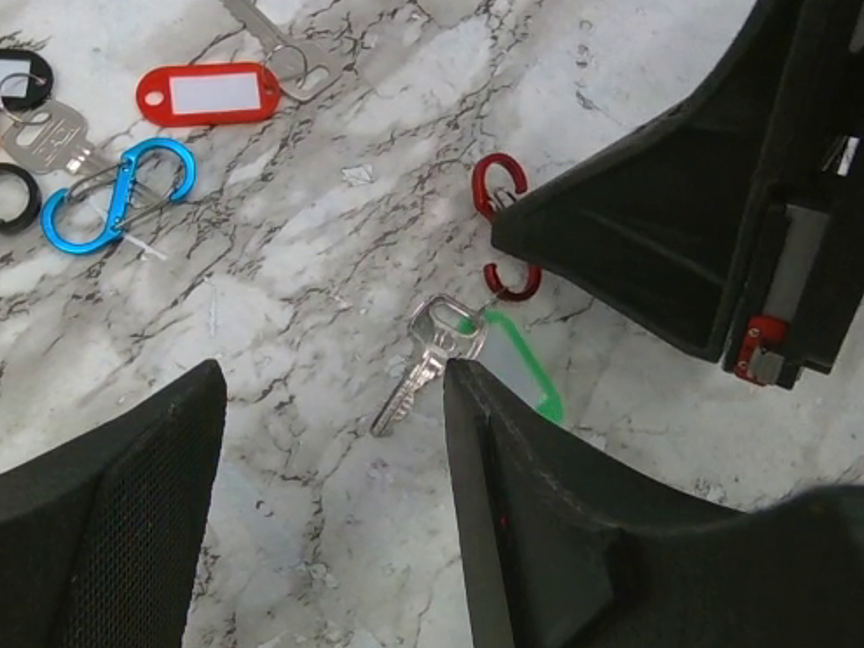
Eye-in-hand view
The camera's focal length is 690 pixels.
Operator: Which side of the gripper, from the camera's view, would a correct description put the blue carabiner at pixel (130, 159) on, left or right?
A. right B. left
Robot: B
Operator: Tap the red carabiner at pixel (487, 203) on its right side, camera view. Does the red carabiner at pixel (487, 203) end up closer or farther, relative to the blue carabiner at pixel (130, 159)?
A. farther B. closer
Robot: B
